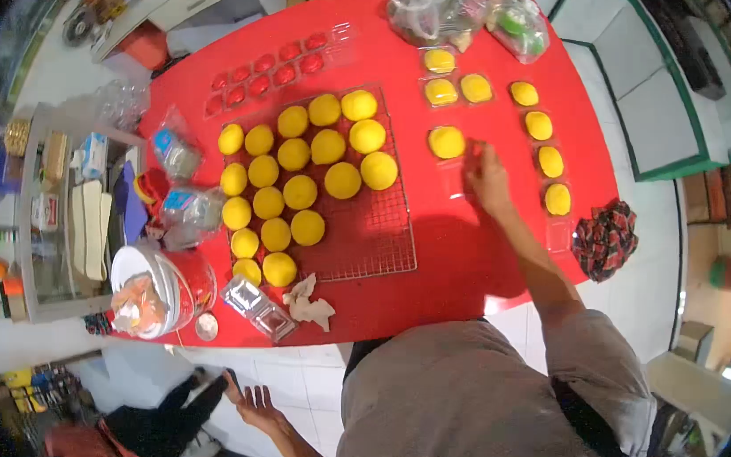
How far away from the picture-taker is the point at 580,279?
47.9cm

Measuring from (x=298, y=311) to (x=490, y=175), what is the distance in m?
0.446

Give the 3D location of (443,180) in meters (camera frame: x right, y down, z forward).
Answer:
(0.153, -0.093, 0.514)

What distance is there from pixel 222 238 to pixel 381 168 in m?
0.382

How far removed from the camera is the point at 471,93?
1.621ft

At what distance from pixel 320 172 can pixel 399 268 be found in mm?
254

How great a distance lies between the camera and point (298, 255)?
540 mm

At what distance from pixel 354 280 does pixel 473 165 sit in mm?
315

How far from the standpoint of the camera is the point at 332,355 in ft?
4.353

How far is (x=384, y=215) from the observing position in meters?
0.526

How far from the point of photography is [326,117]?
0.530m

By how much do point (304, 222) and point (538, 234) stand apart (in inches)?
18.82

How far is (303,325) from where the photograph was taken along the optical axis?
0.530 m

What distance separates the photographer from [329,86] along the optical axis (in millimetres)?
546

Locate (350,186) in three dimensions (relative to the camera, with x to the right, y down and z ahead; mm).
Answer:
(-28, -80, 514)

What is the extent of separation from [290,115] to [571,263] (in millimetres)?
706

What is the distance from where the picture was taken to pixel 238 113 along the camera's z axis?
570 mm

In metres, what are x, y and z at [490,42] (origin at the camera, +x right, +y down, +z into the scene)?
(0.300, -0.447, 0.495)
